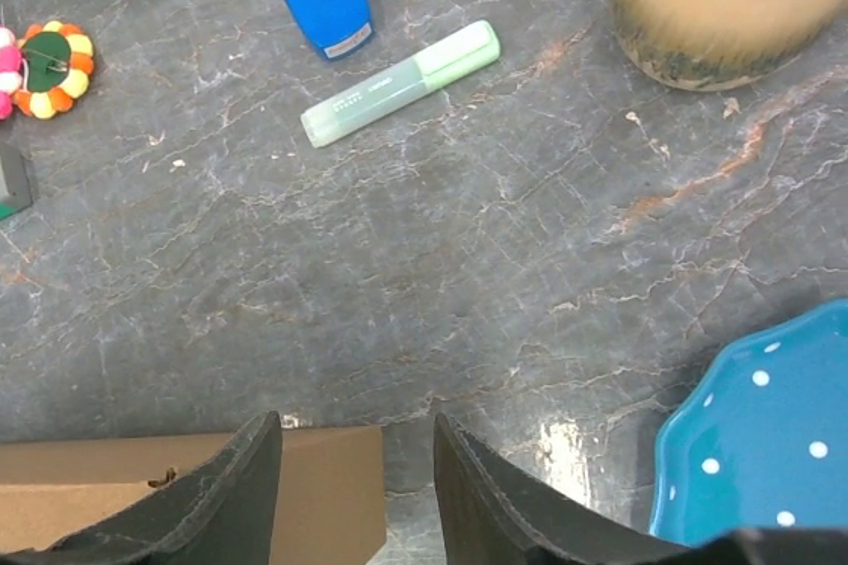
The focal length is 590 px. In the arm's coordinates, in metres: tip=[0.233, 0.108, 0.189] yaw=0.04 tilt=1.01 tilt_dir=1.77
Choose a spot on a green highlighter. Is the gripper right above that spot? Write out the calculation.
Green highlighter: at (464, 52)
Where the gripper would land: (438, 421)
Error right in the image ≈ 0.022 m
Error up in the image ≈ 0.201 m
Image right, in the arm's axes = (cos(yaw), sin(yaw)) = (cos(0.04), sin(0.04)) = (0.999, 0.040)
Image up, in the arm's axes = (-sin(yaw), cos(yaw)) = (-0.040, 0.999)
Move = error right × image right + error up × image up = 0.022 × (0.999, 0.040) + 0.201 × (-0.040, 0.999) = (0.014, 0.202) m
Goal = tip + move = (0.233, 0.108) + (0.014, 0.202) = (0.247, 0.310) m
Distance to move = √(0.014² + 0.202²) = 0.202 m
Lined up (within 0.02 m)? 0.202 ≥ 0.02, so no
